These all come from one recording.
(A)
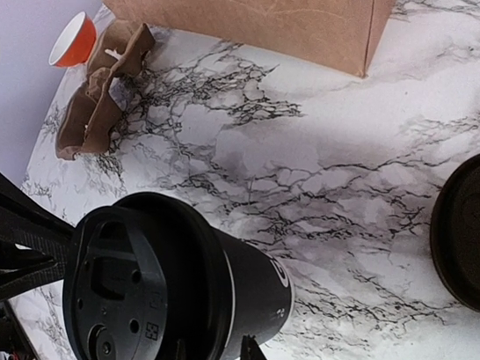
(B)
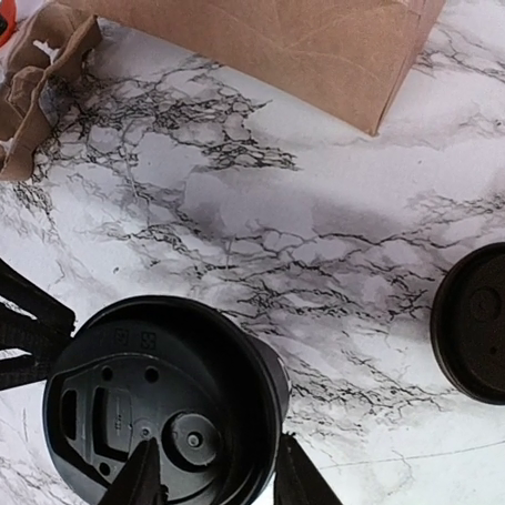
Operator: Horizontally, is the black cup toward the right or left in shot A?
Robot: left
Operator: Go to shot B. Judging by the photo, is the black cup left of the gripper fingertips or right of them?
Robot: left
